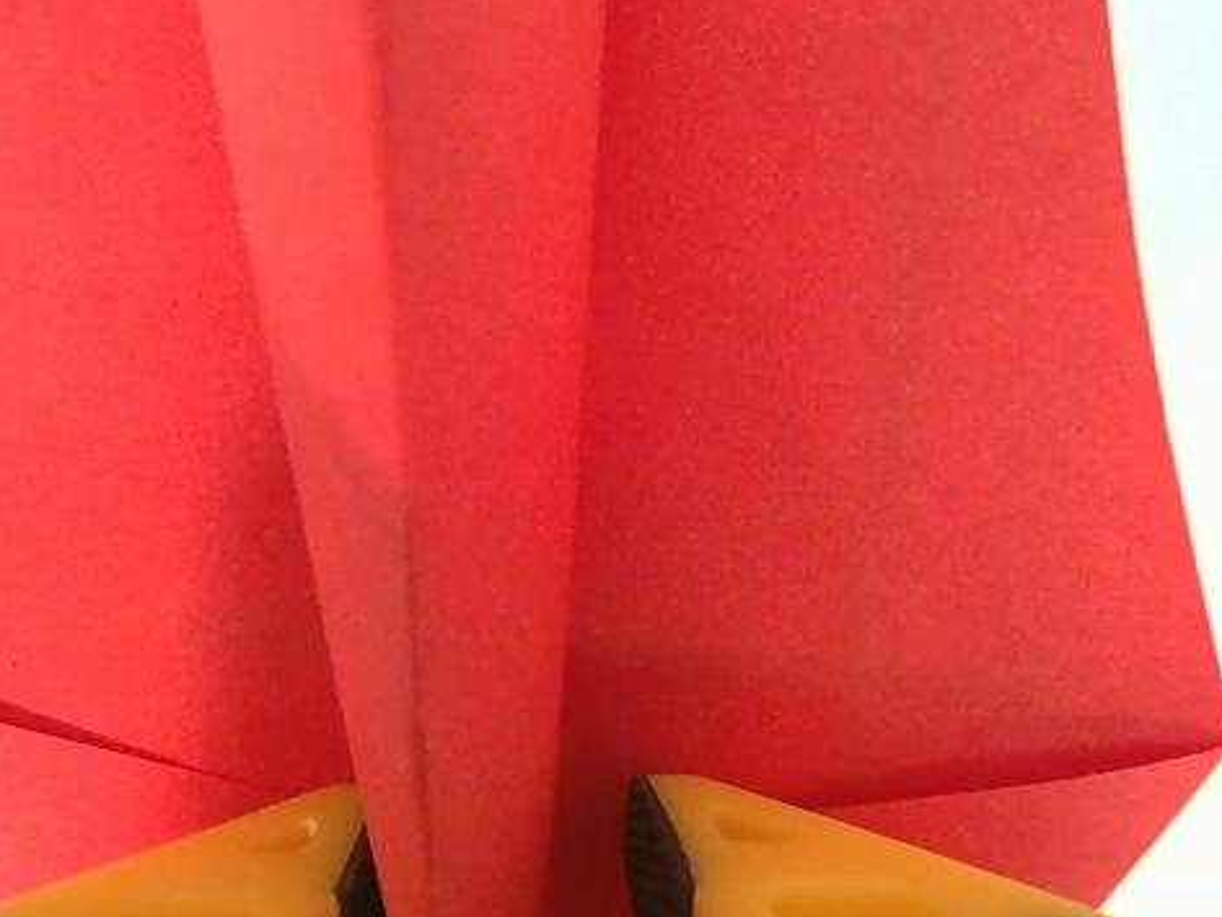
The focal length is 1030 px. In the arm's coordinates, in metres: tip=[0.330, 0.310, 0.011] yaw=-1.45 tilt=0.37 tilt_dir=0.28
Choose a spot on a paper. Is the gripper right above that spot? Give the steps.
Paper: at (829, 340)
Spot straight below the gripper: (513, 831)
Error right in the image ≈ 0.027 m
Error up in the image ≈ 0.043 m
Image right, in the arm's axes = (cos(yaw), sin(yaw)) = (cos(-1.45), sin(-1.45)) = (0.121, -0.993)
Image up, in the arm's axes = (-sin(yaw), cos(yaw)) = (0.993, 0.121)
Move = error right * image right + error up * image up = 0.027 * (0.121, -0.993) + 0.043 * (0.993, 0.121) = (0.046, -0.022) m
Goal = tip + move = (0.330, 0.310) + (0.046, -0.022) = (0.376, 0.288) m
Distance to move = sqrt(0.046^2 + (-0.022)^2) = 0.051 m
Lined up (within 0.02 m)? 0.051 >= 0.02, so no
